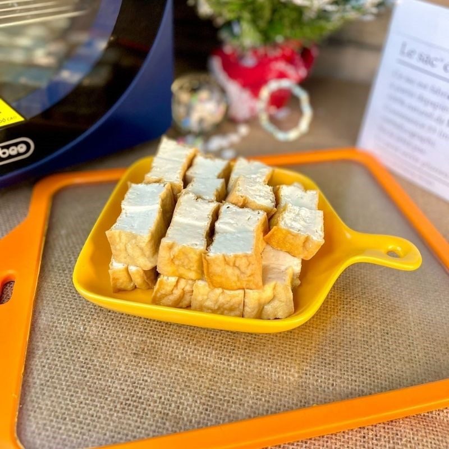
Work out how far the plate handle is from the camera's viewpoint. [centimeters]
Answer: 41.9 centimetres.
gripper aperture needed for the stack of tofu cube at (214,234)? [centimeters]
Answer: About 12.0 centimetres across.
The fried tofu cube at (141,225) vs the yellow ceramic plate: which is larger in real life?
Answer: Going with the yellow ceramic plate.
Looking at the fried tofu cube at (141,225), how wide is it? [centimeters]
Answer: Around 2.9 centimetres, I'd say.
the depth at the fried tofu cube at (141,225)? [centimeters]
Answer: That's 39.7 centimetres.
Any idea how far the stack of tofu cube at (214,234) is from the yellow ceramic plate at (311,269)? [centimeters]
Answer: It comes to 6.8 centimetres.
